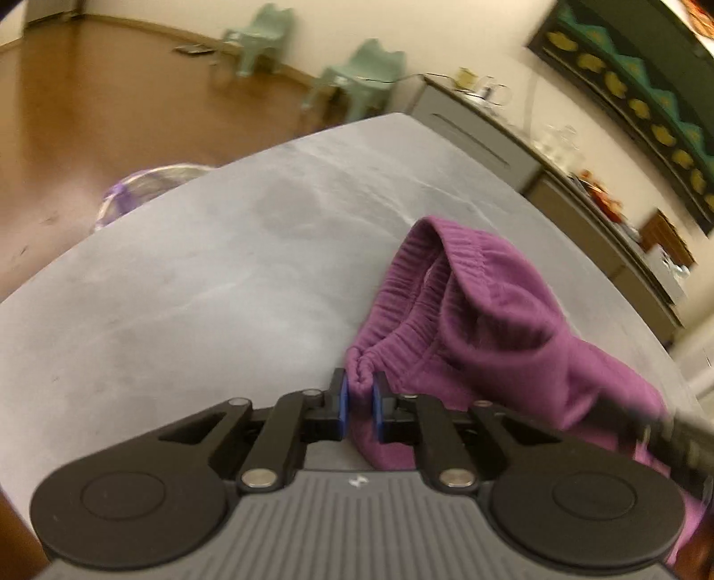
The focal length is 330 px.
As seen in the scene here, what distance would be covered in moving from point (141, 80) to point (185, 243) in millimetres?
1806

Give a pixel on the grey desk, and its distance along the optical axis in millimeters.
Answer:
(188, 286), 160 millimeters

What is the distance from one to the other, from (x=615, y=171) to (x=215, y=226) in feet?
6.079

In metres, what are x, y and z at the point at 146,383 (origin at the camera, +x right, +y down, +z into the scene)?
(-0.095, 0.035, 0.123)

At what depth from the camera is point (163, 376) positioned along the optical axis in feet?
0.424

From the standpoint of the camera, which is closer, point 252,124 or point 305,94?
point 252,124

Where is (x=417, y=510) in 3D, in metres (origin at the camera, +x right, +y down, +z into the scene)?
(0.011, 0.038, 0.053)

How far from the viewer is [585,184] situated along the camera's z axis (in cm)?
118.3

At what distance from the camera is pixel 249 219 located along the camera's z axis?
0.679 feet

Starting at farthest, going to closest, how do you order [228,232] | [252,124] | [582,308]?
[252,124]
[582,308]
[228,232]

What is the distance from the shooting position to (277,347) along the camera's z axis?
0.538 ft

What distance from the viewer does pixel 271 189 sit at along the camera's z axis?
0.772 ft

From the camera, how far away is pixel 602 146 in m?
1.196

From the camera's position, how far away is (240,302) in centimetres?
16.9

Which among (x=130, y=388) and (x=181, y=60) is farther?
(x=181, y=60)

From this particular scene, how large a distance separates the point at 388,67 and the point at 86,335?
1.711 metres

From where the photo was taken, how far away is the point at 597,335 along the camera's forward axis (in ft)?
1.151

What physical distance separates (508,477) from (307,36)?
2.109 m
